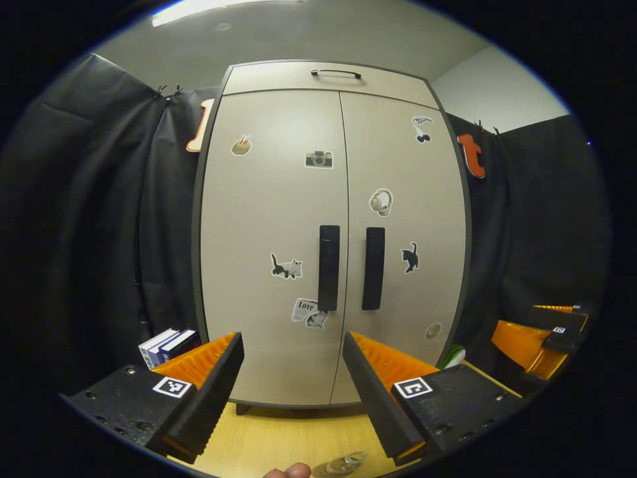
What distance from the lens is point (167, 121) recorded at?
582 mm

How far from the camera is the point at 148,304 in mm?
560

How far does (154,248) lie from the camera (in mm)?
583

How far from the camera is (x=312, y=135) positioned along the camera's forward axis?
329mm

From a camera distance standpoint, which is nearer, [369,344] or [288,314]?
[369,344]

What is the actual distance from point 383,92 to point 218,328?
63.3 centimetres

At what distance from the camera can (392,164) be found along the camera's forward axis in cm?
34.2

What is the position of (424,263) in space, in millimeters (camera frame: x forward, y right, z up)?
(353, 195, -50)

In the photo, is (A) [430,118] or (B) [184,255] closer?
(A) [430,118]

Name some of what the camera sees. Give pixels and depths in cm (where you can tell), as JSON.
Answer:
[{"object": "tall beige two-door cabinet", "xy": [329, 232], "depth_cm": 32.1}, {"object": "pale wooden table", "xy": [283, 442]}]

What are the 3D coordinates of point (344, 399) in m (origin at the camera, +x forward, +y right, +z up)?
(0.351, 0.075, -0.414)

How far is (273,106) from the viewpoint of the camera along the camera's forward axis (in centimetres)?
32.1

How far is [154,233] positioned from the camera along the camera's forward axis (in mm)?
581

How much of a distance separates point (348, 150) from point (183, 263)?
679 mm

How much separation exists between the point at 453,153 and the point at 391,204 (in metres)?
0.223

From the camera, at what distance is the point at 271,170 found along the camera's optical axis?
1.058 feet

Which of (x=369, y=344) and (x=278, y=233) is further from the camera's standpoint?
(x=278, y=233)

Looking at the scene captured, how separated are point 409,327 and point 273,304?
0.266 m
